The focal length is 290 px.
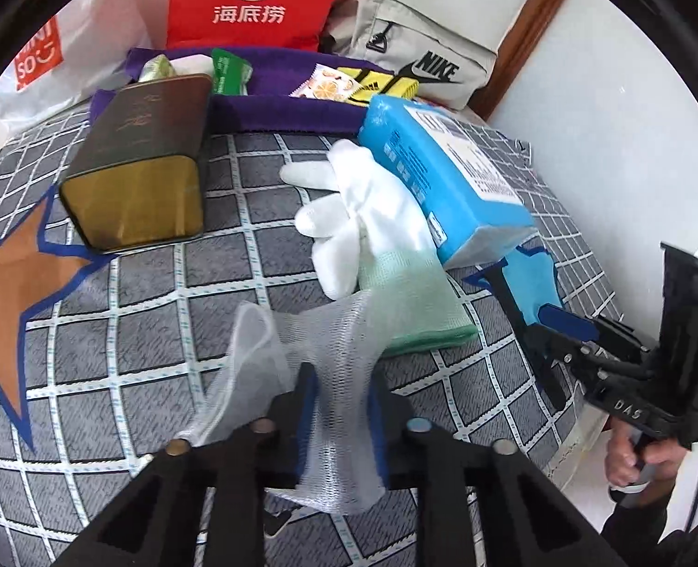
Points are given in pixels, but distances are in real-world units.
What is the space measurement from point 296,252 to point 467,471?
14.2 cm

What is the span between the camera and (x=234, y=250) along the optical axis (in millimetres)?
152

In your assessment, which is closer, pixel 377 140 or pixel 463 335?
pixel 463 335

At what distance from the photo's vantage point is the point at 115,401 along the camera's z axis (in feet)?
0.294

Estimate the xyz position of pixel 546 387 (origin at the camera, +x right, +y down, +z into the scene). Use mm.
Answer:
(158, 80, 175)

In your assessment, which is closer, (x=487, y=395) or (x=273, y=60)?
(x=487, y=395)

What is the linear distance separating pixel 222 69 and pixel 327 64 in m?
0.178

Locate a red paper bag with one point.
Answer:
(251, 12)

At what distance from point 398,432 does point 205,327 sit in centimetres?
10.2

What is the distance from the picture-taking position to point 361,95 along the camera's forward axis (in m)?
0.262

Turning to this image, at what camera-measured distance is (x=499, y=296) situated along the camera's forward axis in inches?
7.96

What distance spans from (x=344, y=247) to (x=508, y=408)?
15.3 centimetres

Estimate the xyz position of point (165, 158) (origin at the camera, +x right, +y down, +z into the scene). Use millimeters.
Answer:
(-80, -56, 97)

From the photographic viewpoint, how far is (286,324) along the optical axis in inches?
5.40

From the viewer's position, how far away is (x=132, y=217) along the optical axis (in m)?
0.115

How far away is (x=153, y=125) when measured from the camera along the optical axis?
0.338 ft

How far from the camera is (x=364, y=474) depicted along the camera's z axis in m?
0.092

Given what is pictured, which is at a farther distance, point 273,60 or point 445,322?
point 273,60

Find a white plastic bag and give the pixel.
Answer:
(38, 63)
